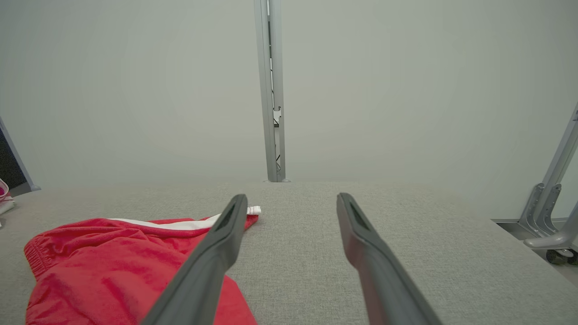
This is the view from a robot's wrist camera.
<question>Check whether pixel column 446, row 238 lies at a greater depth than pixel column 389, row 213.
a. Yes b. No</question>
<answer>b. No</answer>
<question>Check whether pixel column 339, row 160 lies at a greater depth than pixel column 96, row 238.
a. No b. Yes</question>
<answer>b. Yes</answer>
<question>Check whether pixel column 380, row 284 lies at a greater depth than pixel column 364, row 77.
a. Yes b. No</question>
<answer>b. No</answer>
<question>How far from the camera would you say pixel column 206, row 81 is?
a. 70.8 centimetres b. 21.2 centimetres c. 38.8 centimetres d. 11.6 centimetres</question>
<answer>a. 70.8 centimetres</answer>
